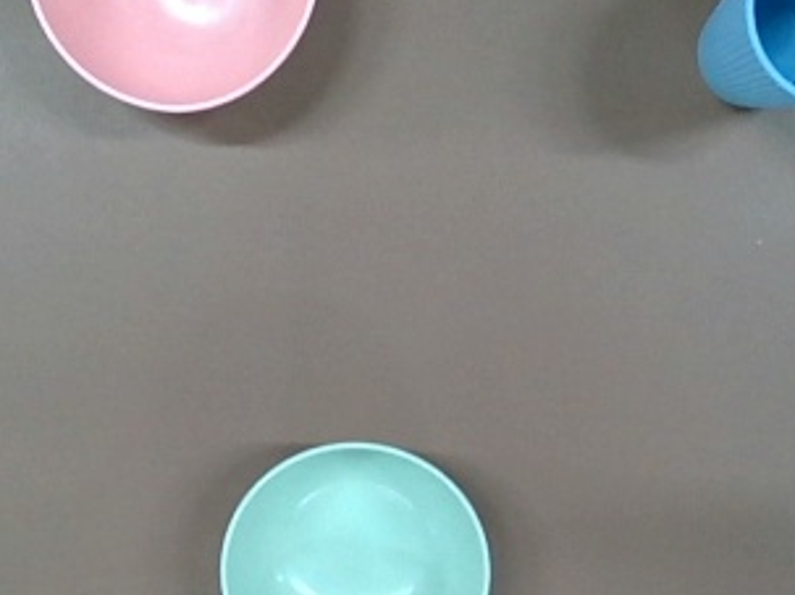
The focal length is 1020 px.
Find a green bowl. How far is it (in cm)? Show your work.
Location: (358, 551)
Edge pixels: (221, 571), (489, 571)
Size in the image = 489 - 221 = 268 px
Actual size ≈ 13.7 cm
Depth = focal length * actual size / size in the image = 1020 * 13.7 / 268 = 52.1 cm
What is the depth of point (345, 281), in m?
0.530
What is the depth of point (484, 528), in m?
0.551
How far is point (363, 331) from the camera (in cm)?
53.4
